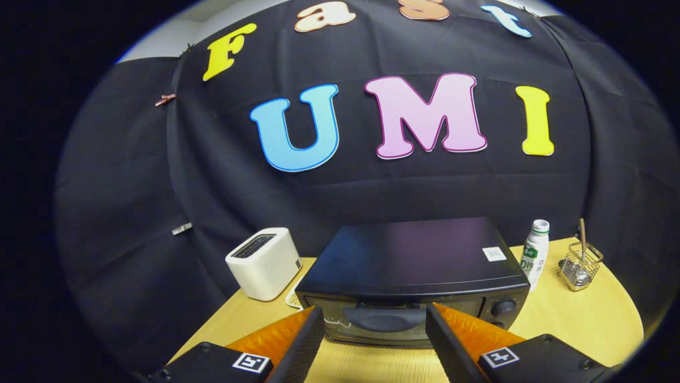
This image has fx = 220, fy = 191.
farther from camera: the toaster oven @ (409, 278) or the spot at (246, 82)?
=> The spot at (246, 82).
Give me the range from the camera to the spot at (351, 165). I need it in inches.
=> 29.4 inches.
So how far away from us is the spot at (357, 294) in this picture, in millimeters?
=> 247 millimeters.
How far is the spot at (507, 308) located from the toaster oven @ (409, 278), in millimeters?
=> 144 millimeters.
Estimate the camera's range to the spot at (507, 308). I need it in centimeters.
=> 17.3 centimeters.
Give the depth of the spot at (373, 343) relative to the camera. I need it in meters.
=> 0.303 meters.
